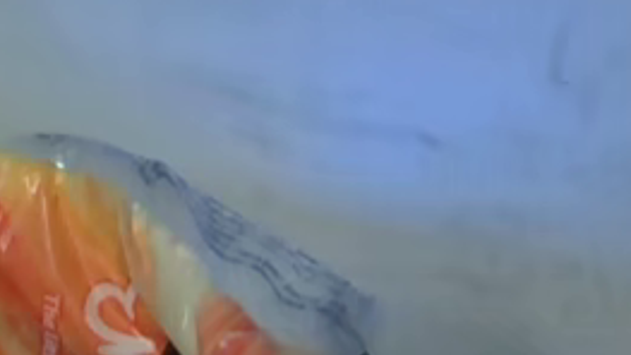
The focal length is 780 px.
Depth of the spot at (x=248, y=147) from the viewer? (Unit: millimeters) 187
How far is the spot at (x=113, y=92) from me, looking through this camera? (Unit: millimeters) 191
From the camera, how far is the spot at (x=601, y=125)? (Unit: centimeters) 16.4
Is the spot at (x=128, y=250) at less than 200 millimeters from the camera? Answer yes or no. yes
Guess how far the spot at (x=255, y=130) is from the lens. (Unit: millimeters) 185
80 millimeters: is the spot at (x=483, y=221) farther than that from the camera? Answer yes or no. yes
